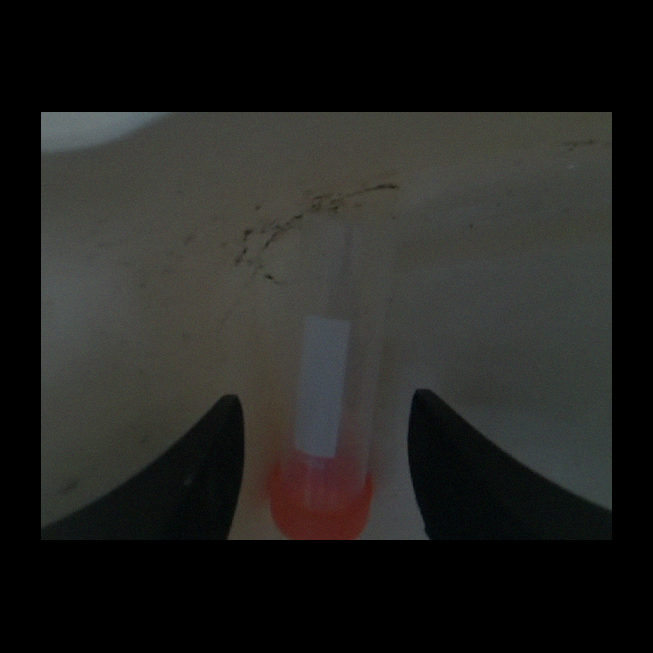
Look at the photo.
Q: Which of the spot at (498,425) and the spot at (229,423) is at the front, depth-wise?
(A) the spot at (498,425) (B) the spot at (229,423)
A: B
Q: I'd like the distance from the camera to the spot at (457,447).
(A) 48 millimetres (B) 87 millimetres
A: B
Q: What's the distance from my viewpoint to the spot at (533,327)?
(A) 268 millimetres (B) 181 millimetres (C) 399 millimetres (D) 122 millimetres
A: D
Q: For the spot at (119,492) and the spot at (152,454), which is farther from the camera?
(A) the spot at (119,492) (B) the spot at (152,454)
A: B
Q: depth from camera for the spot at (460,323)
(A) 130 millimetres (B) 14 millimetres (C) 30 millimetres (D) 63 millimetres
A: A
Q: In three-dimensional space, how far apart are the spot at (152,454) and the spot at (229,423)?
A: 26 millimetres
